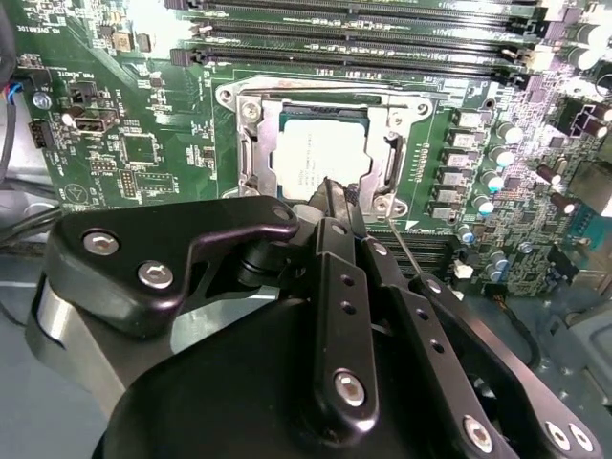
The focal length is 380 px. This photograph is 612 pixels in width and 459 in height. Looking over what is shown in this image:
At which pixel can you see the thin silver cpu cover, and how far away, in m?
(316, 98), 0.177 m

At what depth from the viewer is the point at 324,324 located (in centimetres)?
7.4

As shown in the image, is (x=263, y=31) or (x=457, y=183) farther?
(x=457, y=183)

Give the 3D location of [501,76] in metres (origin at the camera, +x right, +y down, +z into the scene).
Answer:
(0.087, -0.067, 0.166)

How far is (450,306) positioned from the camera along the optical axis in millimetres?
109

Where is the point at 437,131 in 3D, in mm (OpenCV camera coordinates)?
(66, -48, 188)

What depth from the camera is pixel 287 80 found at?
0.173m

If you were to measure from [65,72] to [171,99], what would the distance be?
48mm

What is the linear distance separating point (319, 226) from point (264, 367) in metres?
0.058

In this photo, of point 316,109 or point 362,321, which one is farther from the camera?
point 316,109

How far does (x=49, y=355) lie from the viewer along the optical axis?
3.02 inches

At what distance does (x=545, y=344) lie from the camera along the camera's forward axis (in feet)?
0.695

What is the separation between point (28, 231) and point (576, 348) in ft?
1.042

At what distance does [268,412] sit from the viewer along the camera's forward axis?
60 mm

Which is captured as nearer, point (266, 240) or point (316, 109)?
point (266, 240)

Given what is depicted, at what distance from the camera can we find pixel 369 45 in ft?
0.542

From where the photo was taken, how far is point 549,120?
18.6cm

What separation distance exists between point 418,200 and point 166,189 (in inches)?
5.43
